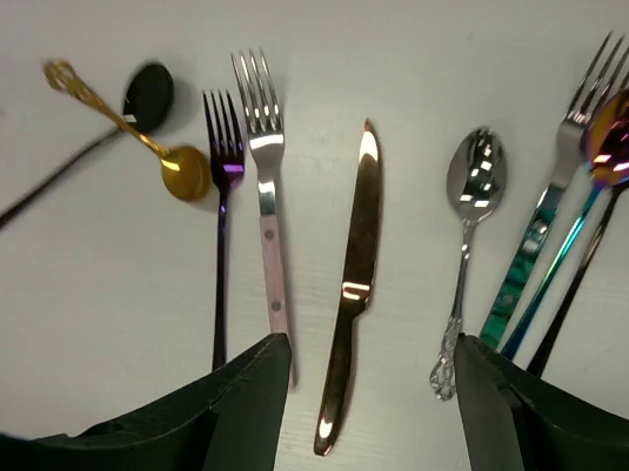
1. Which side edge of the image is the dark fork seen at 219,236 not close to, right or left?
Right
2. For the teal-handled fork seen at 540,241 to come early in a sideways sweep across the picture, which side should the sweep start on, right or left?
Right
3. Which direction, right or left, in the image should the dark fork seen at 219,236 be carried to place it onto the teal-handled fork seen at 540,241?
Right
